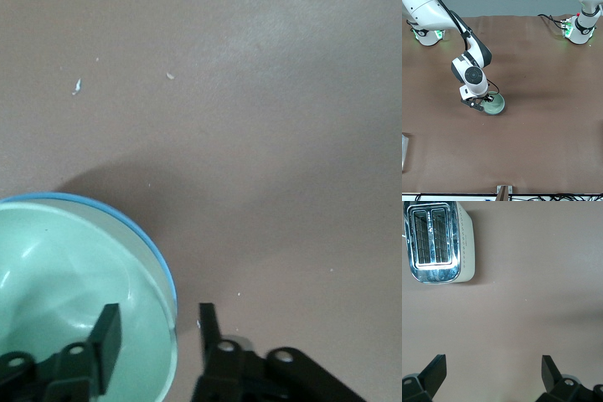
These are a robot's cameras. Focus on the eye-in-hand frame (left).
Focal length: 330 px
Relative to my fingers, the blue bowl at [134, 226] is on my left.
For alignment with the green bowl at [37, 286], the direction of travel is left.
The remaining forward travel before the fingers are even with the green bowl at [37, 286] is four centimetres.
